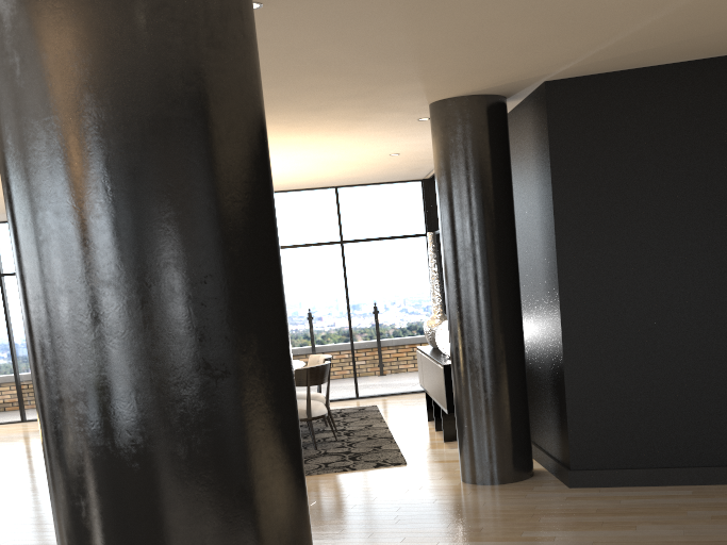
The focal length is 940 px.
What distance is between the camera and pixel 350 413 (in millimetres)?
10899

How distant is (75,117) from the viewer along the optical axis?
301 cm

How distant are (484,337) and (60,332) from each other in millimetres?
4052

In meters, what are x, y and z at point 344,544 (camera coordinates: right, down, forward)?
(-0.12, 1.62, 5.50)

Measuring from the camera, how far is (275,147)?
8.39 m

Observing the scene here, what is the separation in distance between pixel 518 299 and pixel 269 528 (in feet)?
12.9

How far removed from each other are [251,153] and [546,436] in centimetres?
440

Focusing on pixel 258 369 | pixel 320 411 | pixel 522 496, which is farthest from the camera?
pixel 320 411

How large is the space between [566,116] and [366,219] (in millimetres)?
6147

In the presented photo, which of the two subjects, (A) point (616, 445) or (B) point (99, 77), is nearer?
(B) point (99, 77)

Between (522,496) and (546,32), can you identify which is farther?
(522,496)

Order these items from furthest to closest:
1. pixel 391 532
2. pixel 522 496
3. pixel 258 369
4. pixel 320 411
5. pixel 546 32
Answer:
pixel 320 411 → pixel 522 496 → pixel 391 532 → pixel 546 32 → pixel 258 369

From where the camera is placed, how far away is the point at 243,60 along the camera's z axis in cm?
330

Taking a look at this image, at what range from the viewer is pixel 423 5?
4.38 metres

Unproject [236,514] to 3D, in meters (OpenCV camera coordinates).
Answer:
(-0.43, 0.81, 3.11)

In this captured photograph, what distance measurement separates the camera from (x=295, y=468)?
3.32 m

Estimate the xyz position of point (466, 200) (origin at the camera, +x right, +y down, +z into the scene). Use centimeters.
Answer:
(72, -49, 665)

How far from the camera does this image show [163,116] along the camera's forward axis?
3073 millimetres

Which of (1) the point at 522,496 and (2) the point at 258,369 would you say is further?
(1) the point at 522,496

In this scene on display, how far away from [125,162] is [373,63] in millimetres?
2670

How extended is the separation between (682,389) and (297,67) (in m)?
3.16

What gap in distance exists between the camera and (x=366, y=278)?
40.3ft

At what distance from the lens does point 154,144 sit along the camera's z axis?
3.06 metres
